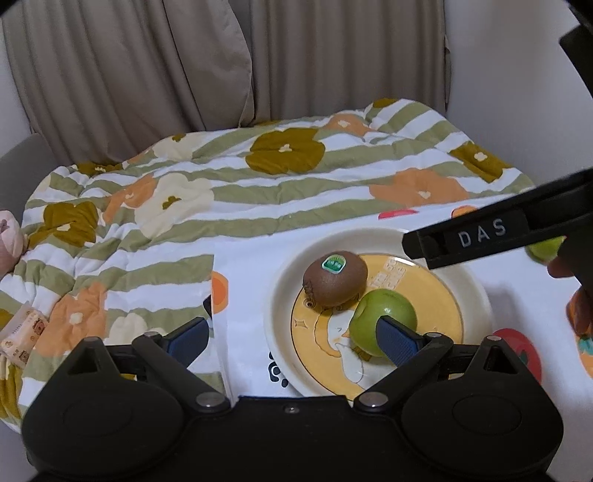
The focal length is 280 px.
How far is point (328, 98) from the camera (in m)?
1.16
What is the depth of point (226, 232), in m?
0.65
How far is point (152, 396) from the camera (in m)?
0.06
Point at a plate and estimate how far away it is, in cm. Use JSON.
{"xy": [311, 347], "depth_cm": 22.4}
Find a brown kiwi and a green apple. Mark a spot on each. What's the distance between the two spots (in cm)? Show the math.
Brown kiwi: at (332, 280), depth ≈ 22.9 cm
Green apple: at (381, 301), depth ≈ 19.4 cm
Difference across the image ≈ 3.5 cm
Depth difference = 22.9 - 19.4 = 3.5 cm
Straight-line distance = √(difference across the image² + depth difference²) = √(3.5² + 3.5²) = 4.9 cm
